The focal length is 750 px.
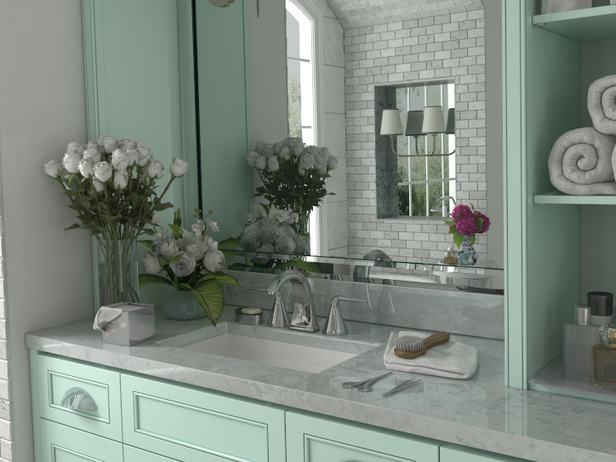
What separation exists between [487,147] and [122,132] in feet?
4.19

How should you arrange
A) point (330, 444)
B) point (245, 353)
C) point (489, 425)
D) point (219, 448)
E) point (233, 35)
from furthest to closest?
point (233, 35), point (245, 353), point (219, 448), point (330, 444), point (489, 425)

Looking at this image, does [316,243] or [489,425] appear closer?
[489,425]

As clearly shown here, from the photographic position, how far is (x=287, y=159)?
267 cm

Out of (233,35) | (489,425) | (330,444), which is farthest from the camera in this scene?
(233,35)

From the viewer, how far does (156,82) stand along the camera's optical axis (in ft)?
9.23

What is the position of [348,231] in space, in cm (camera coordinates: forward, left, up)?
(256, -13, 0)

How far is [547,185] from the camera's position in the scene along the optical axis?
1.89 meters

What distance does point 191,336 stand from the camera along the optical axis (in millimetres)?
2445

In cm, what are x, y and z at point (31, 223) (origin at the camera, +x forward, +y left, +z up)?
(245, 92, 2)

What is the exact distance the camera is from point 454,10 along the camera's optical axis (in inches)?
89.3

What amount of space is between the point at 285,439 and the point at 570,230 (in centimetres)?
93

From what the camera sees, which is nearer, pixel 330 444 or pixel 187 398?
pixel 330 444

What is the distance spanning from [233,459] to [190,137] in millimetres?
1361

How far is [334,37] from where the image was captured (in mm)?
2513

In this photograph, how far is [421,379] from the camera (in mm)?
1906

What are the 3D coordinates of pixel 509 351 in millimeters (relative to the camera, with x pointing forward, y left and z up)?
(1823, -473, -284)

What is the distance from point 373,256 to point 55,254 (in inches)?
42.4

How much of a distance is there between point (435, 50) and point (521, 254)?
0.81 meters

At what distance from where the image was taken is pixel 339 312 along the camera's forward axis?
2.39m

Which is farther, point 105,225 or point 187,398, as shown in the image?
point 105,225

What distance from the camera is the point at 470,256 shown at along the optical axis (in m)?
2.32

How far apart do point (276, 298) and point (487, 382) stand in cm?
85
